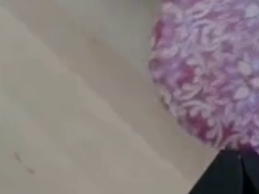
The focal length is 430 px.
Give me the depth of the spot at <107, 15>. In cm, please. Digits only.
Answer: 33
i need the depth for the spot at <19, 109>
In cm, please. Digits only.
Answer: 34
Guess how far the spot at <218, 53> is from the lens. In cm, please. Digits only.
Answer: 10
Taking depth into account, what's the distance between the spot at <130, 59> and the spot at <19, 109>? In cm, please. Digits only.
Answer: 9
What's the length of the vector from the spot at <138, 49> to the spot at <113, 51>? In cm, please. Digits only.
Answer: 2
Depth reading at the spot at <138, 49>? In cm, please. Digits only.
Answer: 32
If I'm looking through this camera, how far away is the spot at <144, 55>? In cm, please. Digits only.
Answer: 32
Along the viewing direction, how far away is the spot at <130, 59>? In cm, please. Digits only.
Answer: 32
